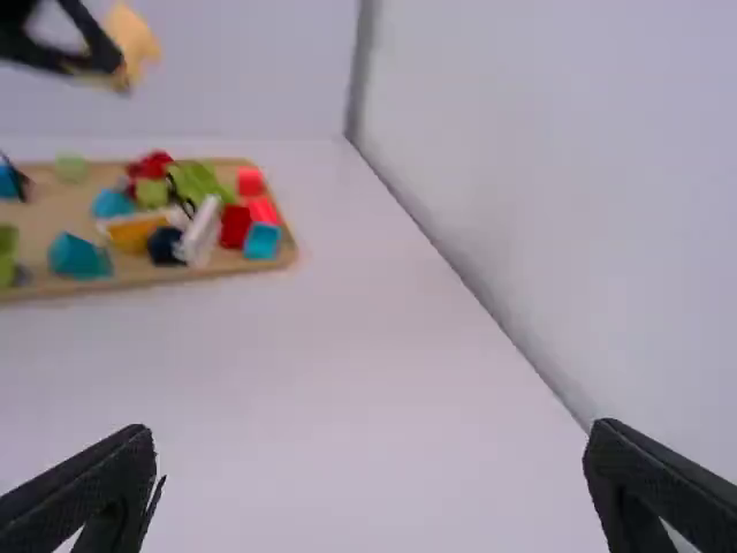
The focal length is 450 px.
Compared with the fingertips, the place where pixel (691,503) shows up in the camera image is lower.
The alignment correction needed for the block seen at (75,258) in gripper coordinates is 28.9 cm to the left and 9.7 cm down.
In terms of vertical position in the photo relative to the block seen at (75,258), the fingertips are further down.
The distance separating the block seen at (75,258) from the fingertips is 45.0 cm.
